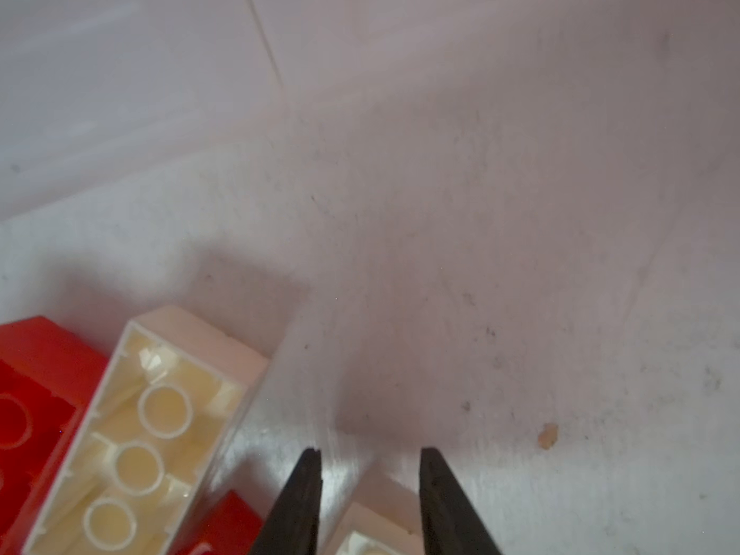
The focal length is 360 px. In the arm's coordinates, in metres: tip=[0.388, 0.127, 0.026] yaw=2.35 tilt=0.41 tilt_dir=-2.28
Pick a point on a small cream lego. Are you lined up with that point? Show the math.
Small cream lego: at (373, 546)
Going straight down, the gripper lands at: (362, 438)
Offset right in the picture ≈ 0.004 m
Offset up in the picture ≈ -0.033 m
Picture right, in the arm's axes = (cos(yaw), sin(yaw)) = (cos(2.35), sin(2.35)) = (-0.703, 0.711)
Picture up, in the arm's axes = (-sin(yaw), cos(yaw)) = (-0.711, -0.703)
Move = offset right * picture right + offset up * picture up = 0.004 * (-0.703, 0.711) + (-0.033) * (-0.711, -0.703) = (0.021, 0.026) m
Target = tip + move = (0.388, 0.127) + (0.021, 0.026) = (0.409, 0.153) m
Distance to move = sqrt(0.021^2 + 0.026^2) = 0.033 m
Lined up (within 0.02 m)? 0.033 >= 0.02, so no
